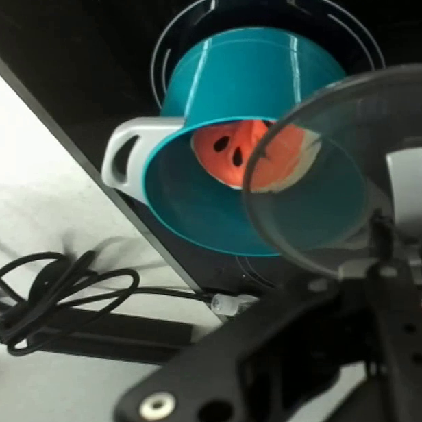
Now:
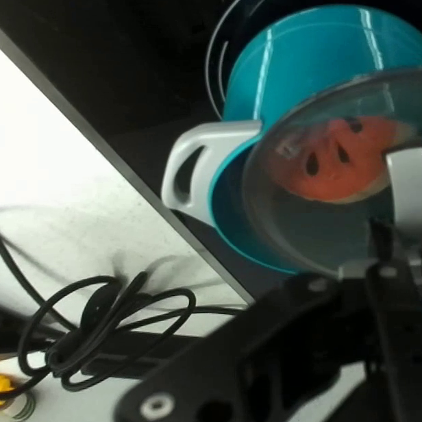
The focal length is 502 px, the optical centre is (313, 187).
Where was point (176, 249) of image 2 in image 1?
[123, 231]
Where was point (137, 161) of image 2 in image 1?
[90, 148]
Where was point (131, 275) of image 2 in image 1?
[79, 253]
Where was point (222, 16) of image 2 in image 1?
[166, 28]
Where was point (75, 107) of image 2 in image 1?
[34, 96]
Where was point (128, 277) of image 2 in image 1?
[76, 255]
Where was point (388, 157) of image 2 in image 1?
moved
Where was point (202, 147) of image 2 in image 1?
[136, 136]
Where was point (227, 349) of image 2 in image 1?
on the gripper
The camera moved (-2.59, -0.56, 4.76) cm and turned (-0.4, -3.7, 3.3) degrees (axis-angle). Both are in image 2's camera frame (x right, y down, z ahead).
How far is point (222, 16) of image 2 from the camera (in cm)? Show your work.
Match in image 1: (166, 28)
Lens distortion: small
With the camera's turn undone = (166, 28) rotated by (0.4, 3.7, -3.3) degrees = (191, 35)
Shift in x = 191 - 222 = -31 px
Pixels from centre = 191 - 313 = -122 px
Depth = (focal length * move right - pixels from centre * move ahead) / shift = (502 * (-2.59) - (-122) * 4.76) / (-31) = (-1300.18 - (-580.72)) / (-31) = -719.46 / (-31) = 23.2 cm
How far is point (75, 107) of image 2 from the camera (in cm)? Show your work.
Match in image 1: (34, 96)
Lens distortion: small
With the camera's turn undone = (34, 96) rotated by (0.4, 3.7, -3.3) degrees = (70, 110)
Shift in x = 70 - 75 = -5 px, too small to triangulate
Depth ≈ 28.4 cm
